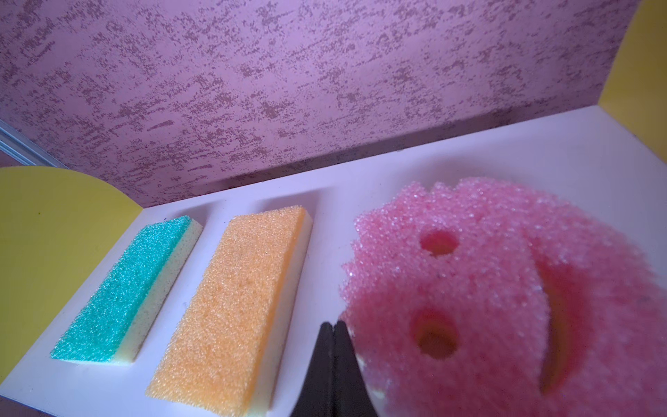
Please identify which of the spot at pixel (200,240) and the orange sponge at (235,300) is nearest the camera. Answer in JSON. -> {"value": "orange sponge at (235,300)"}
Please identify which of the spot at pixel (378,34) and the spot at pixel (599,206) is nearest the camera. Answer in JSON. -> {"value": "spot at pixel (599,206)"}
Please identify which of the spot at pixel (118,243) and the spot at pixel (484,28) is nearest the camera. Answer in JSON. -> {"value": "spot at pixel (484,28)"}
